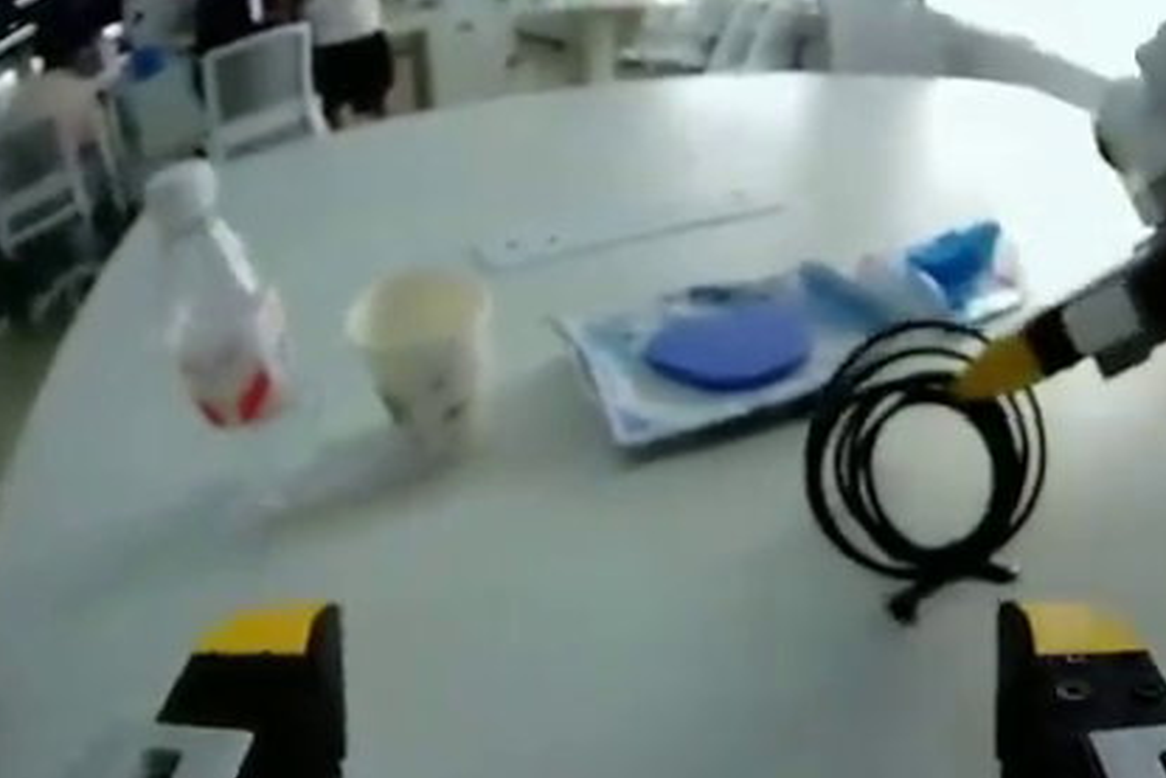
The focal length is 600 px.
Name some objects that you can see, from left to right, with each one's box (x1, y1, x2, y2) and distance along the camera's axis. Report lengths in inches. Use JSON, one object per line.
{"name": "clear plastic bottle", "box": [146, 160, 306, 511], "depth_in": 7.7}
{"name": "white chair", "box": [202, 22, 329, 160], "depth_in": 63.1}
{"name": "paper cup", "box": [346, 270, 492, 458], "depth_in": 11.3}
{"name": "white chair", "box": [621, 3, 711, 73], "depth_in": 107.3}
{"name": "blue oval object", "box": [643, 301, 812, 393], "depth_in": 14.2}
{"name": "crumpled blue object", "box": [905, 222, 1003, 312], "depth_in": 17.0}

